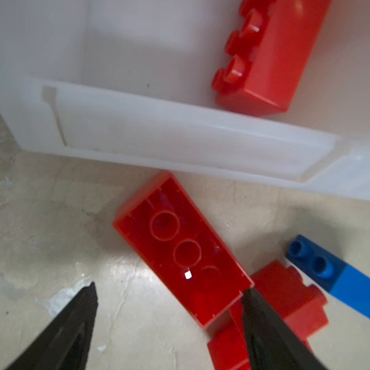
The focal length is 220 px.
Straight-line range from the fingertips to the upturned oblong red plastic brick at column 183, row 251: 2 cm.
